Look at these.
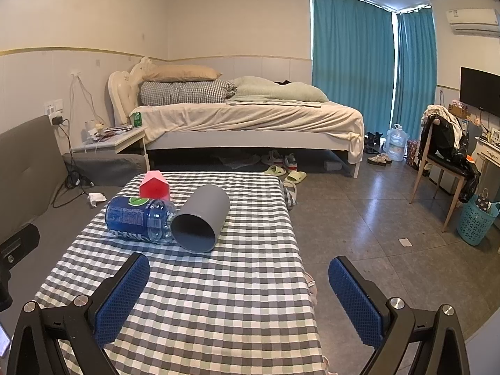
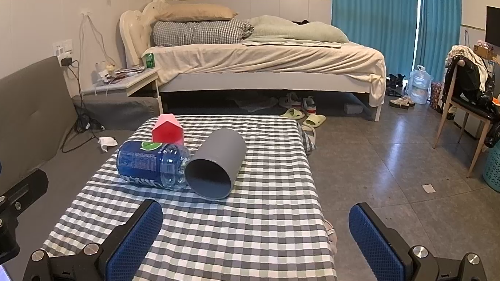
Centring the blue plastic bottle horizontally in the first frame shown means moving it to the right.
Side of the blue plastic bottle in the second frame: left.
